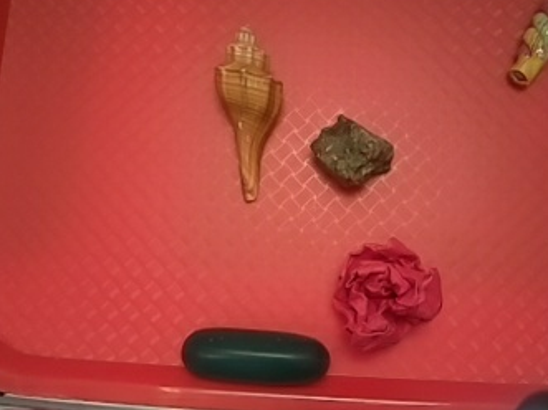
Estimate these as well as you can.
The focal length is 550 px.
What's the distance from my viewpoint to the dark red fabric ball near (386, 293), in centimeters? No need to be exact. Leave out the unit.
25
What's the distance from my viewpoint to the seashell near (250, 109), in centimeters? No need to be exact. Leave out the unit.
27
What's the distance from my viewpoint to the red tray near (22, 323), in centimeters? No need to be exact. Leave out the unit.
29
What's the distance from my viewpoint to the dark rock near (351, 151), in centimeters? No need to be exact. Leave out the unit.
27
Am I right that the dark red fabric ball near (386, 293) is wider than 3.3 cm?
yep
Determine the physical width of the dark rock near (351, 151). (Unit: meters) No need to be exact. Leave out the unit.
0.04
